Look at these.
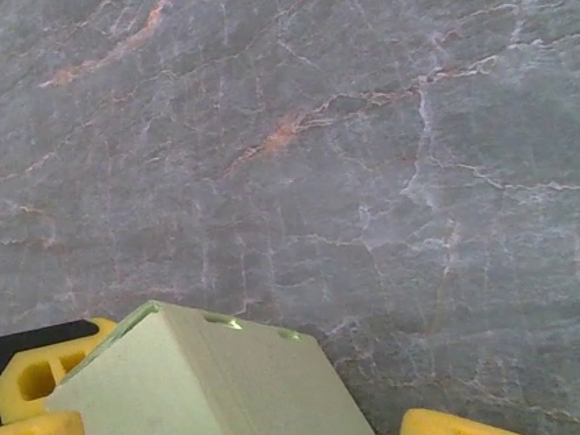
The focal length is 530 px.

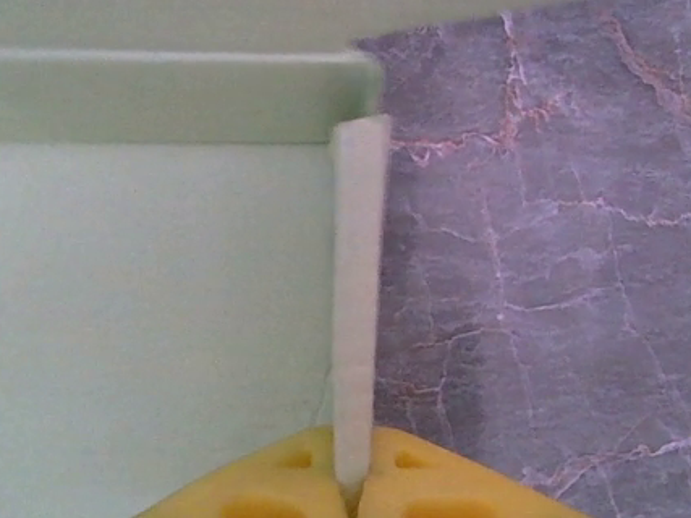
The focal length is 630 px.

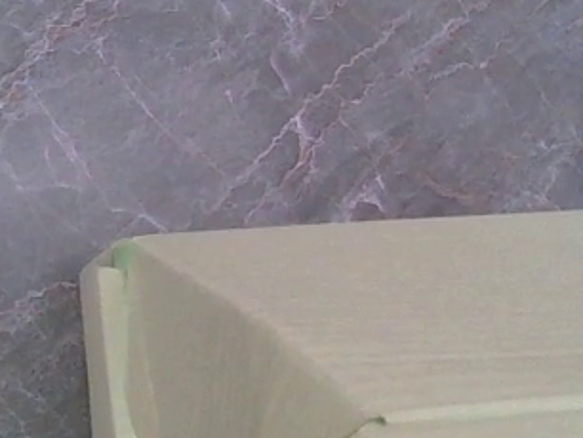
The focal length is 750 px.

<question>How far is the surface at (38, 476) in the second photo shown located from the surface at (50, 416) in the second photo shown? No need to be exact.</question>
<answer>Roughly 1 centimeter</answer>
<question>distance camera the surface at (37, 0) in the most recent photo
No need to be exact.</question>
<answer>Roughly 19 centimeters</answer>
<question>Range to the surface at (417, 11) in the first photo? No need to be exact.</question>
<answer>Roughly 21 centimeters</answer>
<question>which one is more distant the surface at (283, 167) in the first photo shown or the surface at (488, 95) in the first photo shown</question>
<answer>The surface at (283, 167) in the first photo shown</answer>
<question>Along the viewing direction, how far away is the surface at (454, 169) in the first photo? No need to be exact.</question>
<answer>Roughly 19 centimeters</answer>
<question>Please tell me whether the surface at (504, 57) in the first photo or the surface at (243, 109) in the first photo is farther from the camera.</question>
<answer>The surface at (243, 109) in the first photo</answer>
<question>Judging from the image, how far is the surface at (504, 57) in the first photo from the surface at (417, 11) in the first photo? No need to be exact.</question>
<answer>Roughly 4 centimeters</answer>
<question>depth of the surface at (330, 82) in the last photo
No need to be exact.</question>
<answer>Roughly 23 centimeters</answer>
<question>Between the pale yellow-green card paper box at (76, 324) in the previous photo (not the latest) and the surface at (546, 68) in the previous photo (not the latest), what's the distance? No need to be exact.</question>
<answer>Roughly 10 centimeters</answer>
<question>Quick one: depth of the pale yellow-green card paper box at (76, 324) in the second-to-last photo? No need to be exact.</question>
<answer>Roughly 11 centimeters</answer>
